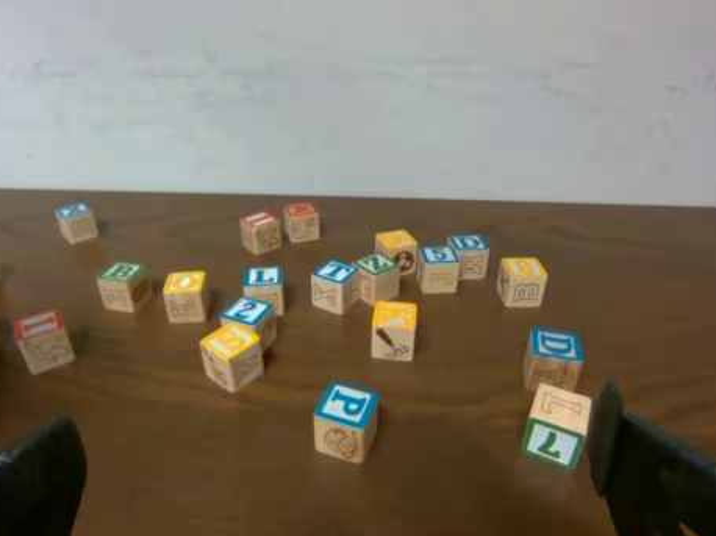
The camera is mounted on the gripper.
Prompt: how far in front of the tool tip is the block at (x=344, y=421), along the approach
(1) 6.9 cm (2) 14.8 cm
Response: 2

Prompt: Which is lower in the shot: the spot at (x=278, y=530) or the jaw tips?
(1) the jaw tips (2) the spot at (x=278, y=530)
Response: 2

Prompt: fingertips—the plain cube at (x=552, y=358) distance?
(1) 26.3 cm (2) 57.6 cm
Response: 1

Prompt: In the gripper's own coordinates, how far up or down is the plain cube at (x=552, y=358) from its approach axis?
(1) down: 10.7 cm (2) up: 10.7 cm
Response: 1

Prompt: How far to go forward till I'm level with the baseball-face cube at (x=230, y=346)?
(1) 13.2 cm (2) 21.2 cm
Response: 2

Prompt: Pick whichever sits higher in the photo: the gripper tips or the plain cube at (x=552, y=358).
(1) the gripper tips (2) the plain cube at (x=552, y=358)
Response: 2

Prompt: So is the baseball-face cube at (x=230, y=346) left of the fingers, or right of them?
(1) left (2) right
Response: 1

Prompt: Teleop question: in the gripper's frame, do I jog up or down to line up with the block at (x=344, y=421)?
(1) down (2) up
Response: 1

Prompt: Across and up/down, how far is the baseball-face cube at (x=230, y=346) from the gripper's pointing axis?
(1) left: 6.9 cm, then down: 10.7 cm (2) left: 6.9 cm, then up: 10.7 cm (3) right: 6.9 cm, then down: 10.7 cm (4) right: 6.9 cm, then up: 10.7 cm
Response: 1

